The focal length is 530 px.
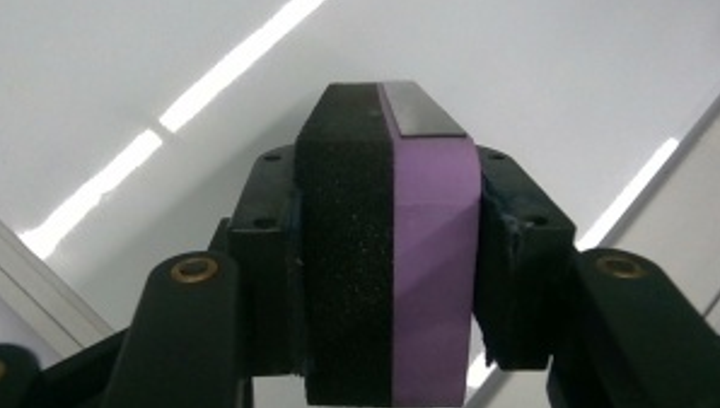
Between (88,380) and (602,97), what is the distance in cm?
20.8

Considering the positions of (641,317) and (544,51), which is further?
(544,51)

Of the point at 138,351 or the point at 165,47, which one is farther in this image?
the point at 165,47

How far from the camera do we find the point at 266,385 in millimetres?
179

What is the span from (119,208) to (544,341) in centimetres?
15.3

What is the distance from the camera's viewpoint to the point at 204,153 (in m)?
0.191

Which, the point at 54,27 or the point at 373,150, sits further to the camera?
the point at 54,27

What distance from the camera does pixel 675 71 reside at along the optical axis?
21.9 cm

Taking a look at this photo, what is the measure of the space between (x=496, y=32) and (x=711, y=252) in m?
0.119

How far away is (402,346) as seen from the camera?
0.313ft

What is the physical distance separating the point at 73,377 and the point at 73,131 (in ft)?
0.471

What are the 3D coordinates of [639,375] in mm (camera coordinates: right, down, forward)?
(31, 19, 57)

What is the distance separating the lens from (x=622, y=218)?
20.3cm

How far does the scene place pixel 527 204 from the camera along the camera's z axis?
0.087m

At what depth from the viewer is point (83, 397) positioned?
68 mm

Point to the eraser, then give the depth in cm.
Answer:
(392, 247), 9.1 cm

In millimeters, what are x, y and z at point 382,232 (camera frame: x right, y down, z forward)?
(4, 5, 91)

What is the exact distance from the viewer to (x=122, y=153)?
0.188 meters
